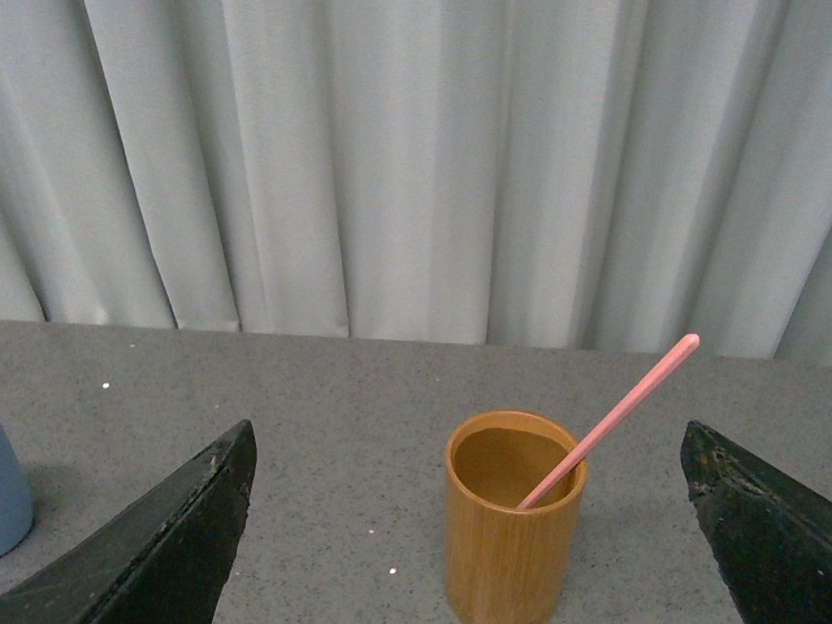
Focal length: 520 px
> to reach the cup at <507, 555> the gripper should move how much each direction in its frame
4.4 centimetres right, 19.6 centimetres down and 11.2 centimetres forward in the hand's frame.
